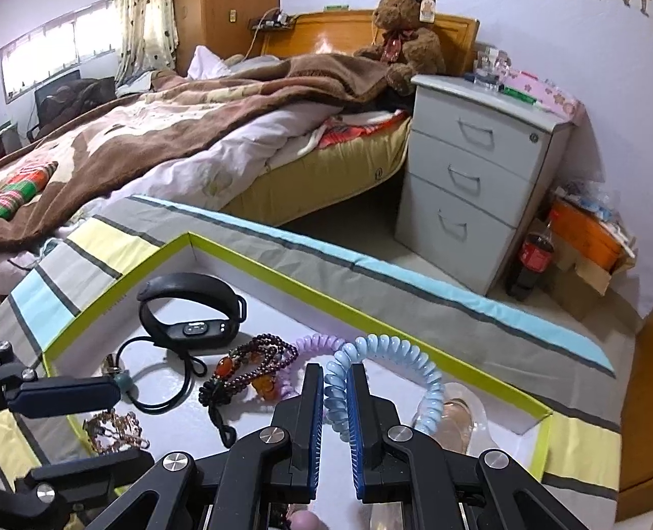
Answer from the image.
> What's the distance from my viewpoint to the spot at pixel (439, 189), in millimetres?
approx. 850 mm
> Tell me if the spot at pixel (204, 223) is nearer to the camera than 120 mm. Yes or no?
no
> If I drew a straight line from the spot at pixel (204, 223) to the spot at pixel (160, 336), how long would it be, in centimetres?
approx. 14.6 cm
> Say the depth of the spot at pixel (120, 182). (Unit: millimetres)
approx. 491 mm
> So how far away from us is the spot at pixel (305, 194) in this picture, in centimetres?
approx. 76.5 cm
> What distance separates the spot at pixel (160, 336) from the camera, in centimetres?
approx. 17.1 cm
